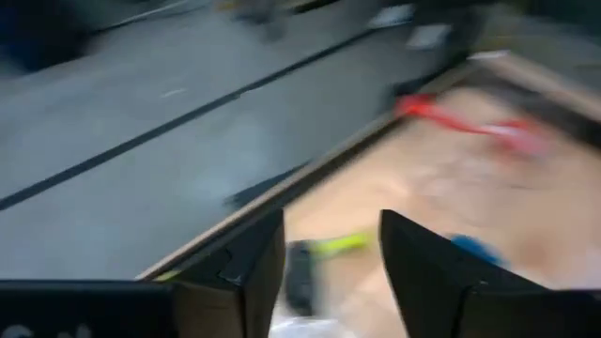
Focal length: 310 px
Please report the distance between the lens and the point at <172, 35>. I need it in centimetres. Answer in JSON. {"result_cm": 227.5}
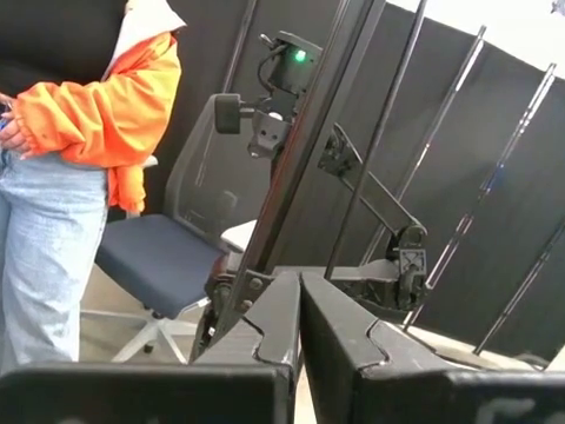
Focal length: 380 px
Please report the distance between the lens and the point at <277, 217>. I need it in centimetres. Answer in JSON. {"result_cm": 47.1}
